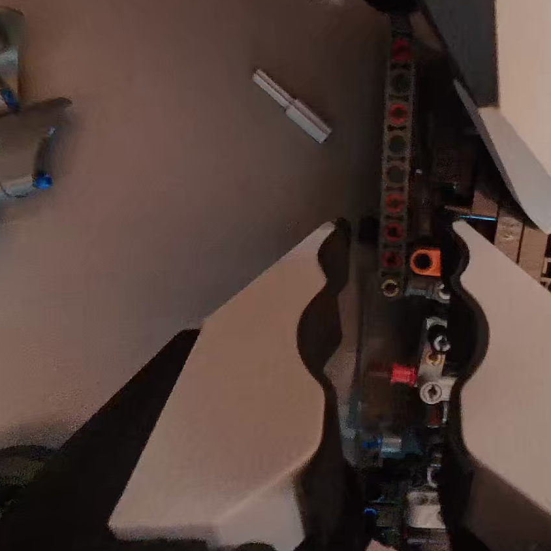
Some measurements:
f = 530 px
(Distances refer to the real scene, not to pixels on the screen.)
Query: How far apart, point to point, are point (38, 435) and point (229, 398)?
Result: around 0.122 m
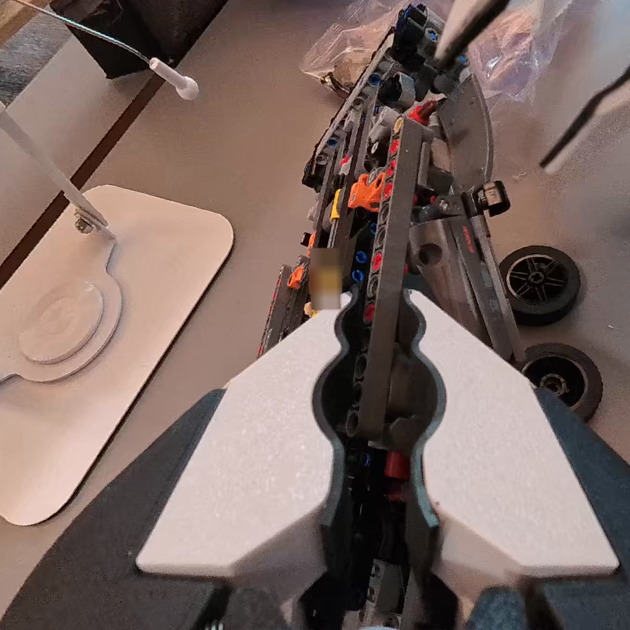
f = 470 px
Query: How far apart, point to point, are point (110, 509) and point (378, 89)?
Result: around 0.186 m
